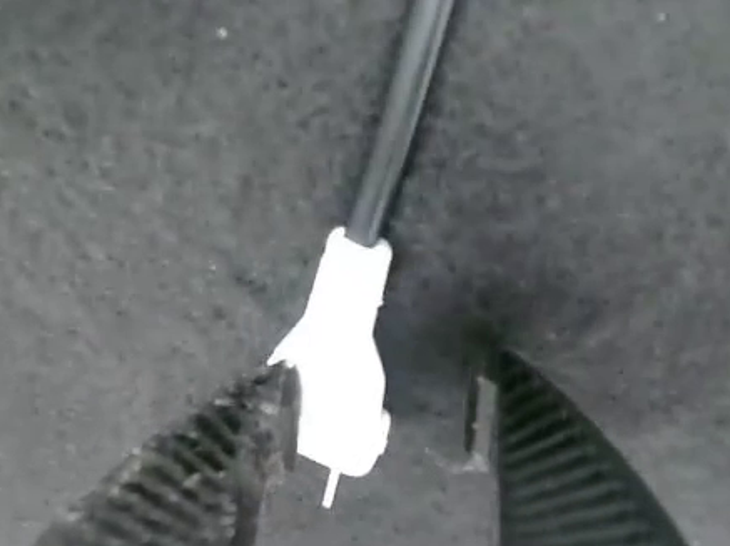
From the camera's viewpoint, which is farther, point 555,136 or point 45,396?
point 45,396

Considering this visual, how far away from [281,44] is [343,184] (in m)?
0.02

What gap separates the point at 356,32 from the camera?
0.10m

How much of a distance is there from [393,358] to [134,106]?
0.06 meters

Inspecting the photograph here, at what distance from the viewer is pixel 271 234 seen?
0.402ft

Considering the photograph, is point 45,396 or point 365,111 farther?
point 45,396

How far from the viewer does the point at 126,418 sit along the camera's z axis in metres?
0.15

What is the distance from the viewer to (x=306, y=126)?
4.34 inches

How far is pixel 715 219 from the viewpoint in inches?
4.28

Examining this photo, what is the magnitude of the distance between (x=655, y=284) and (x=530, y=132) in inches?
1.31

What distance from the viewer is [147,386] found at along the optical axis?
0.481ft

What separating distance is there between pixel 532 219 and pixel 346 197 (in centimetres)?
2.8

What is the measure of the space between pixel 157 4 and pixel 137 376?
0.07 meters

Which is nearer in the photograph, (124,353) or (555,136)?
(555,136)

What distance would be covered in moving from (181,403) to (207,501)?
0.178 feet

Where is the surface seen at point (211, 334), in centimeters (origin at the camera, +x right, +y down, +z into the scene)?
(-2.8, 1.1, 13.7)

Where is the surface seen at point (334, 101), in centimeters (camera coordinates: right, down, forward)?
(-0.4, -2.4, 10.8)

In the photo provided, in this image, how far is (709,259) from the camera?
113 millimetres

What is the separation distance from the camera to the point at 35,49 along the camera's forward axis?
4.28 inches

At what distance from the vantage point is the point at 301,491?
0.16 metres

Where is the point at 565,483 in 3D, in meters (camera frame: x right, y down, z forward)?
(0.026, 0.028, 0.098)
